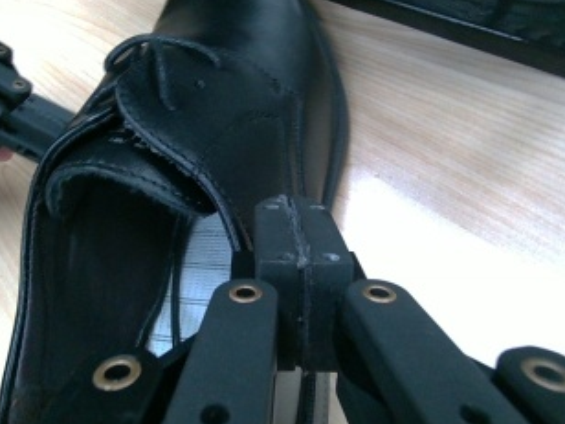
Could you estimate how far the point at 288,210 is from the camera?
102 millimetres

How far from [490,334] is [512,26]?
0.14 m

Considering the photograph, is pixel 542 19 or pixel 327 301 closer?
pixel 327 301

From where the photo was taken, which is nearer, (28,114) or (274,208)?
(274,208)

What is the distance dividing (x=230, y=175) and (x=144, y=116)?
26 millimetres

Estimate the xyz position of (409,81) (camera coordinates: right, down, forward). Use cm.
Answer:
(6.5, -6.6, 20.7)

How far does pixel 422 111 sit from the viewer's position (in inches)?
7.81

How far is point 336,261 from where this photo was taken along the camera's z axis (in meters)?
0.08

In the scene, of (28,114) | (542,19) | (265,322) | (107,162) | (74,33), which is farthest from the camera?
(74,33)

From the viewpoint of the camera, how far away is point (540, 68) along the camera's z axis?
7.48 inches

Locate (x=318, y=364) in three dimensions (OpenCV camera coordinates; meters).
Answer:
(0.007, 0.032, 0.083)

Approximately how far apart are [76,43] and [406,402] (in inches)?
13.61

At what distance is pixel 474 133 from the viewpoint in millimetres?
187

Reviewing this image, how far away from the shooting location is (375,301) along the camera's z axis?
7.2 centimetres

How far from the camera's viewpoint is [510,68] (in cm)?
19.5

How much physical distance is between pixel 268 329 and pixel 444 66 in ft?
0.62

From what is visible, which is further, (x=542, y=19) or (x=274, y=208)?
(x=542, y=19)

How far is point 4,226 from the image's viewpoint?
0.811 feet

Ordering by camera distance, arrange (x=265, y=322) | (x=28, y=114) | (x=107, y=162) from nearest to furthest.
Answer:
(x=265, y=322) → (x=107, y=162) → (x=28, y=114)

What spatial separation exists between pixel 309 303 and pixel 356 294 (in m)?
0.01

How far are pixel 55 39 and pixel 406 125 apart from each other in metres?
0.29

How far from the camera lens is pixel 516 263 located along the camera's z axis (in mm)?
162

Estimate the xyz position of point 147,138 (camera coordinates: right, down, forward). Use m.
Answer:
(-0.032, -0.018, 0.094)
